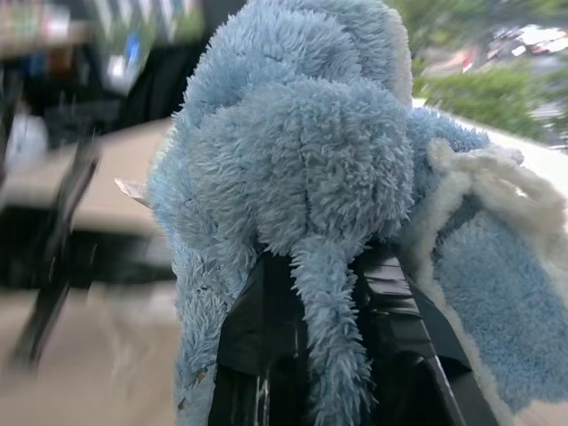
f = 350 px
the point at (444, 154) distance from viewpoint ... 8.1 cm
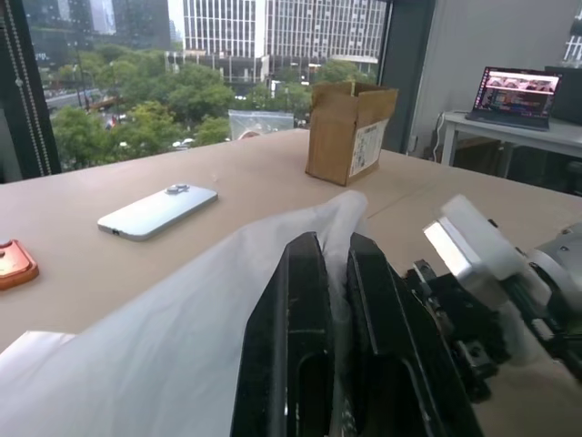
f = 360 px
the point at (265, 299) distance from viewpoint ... 7.1 cm
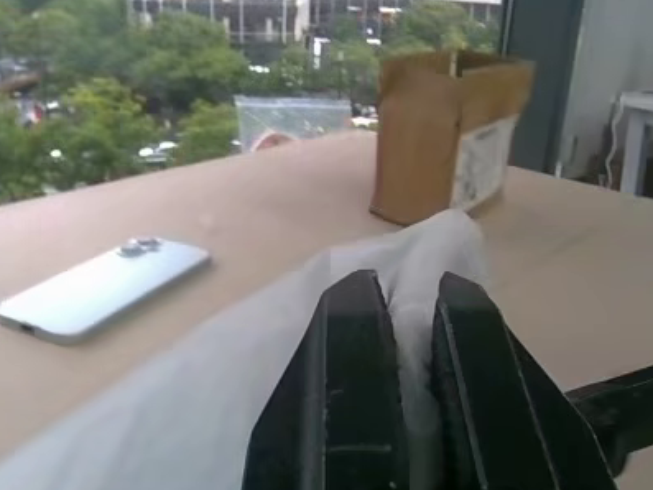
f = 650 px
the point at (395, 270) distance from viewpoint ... 10.1 cm
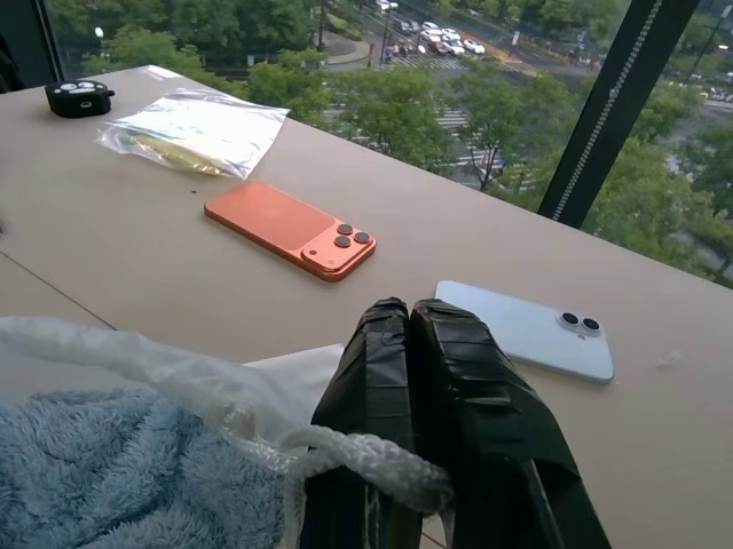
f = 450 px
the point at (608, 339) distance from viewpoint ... 37.1 cm
